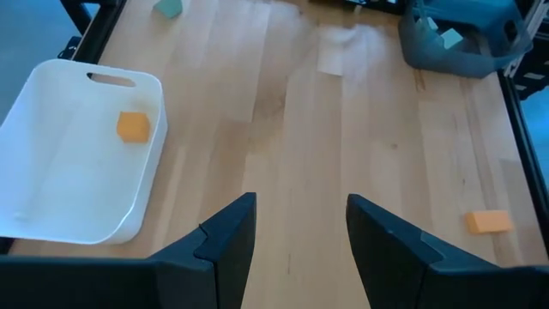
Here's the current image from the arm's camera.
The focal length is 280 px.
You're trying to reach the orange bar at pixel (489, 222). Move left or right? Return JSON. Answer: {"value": "right"}
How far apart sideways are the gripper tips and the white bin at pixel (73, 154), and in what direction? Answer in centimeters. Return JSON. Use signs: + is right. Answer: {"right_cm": -27.9}
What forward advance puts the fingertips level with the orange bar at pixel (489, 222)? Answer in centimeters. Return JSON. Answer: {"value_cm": 25.5}
